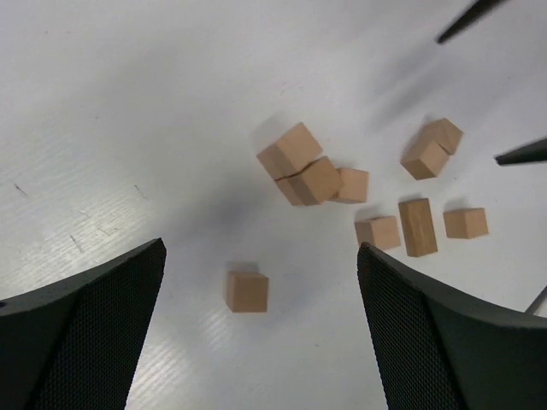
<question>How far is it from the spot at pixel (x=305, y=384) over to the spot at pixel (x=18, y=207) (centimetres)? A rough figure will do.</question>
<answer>29 cm</answer>
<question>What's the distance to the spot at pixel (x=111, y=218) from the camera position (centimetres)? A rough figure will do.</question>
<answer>28 cm</answer>
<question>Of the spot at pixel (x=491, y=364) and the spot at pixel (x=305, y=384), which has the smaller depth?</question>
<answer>The spot at pixel (x=491, y=364)</answer>
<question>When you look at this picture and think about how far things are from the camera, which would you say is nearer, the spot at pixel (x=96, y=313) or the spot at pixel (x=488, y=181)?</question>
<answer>The spot at pixel (x=96, y=313)</answer>
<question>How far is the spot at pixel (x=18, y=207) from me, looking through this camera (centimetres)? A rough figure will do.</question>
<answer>26 cm</answer>
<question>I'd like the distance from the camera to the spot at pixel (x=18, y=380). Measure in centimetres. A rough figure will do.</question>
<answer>7 cm</answer>
